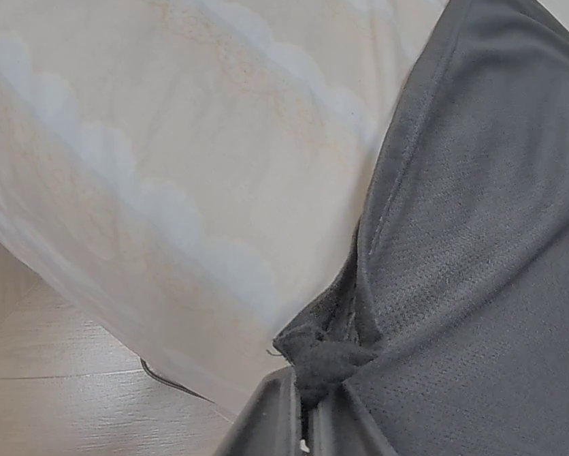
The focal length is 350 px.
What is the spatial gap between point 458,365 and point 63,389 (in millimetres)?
483

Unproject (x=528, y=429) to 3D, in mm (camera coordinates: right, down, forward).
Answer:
(108, 94, 127)

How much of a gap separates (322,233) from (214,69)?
0.230 ft

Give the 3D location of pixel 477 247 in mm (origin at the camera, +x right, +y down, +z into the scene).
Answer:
(81, 9, 136)

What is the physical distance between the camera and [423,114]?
0.479 feet

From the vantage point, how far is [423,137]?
5.60 inches

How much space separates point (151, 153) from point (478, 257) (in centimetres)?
13.1

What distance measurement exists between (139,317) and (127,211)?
2.18 inches

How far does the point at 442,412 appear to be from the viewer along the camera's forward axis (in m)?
0.12

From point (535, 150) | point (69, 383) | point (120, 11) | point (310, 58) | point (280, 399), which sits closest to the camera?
point (280, 399)

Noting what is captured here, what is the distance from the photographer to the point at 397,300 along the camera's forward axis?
11.8 cm

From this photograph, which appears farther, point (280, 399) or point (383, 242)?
point (383, 242)

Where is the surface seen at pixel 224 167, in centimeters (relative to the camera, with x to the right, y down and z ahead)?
(-1.9, -1.9, 11.2)

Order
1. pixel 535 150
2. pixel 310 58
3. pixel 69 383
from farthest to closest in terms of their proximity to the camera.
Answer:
1. pixel 69 383
2. pixel 535 150
3. pixel 310 58

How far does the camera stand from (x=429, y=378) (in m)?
0.12

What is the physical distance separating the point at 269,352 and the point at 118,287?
64 millimetres

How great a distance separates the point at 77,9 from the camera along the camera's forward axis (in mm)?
107

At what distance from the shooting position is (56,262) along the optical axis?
0.15 m

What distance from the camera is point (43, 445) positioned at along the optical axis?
0.37 meters

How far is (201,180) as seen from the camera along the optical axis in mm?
110

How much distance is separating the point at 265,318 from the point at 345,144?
69 millimetres

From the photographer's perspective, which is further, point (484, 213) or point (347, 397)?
point (484, 213)
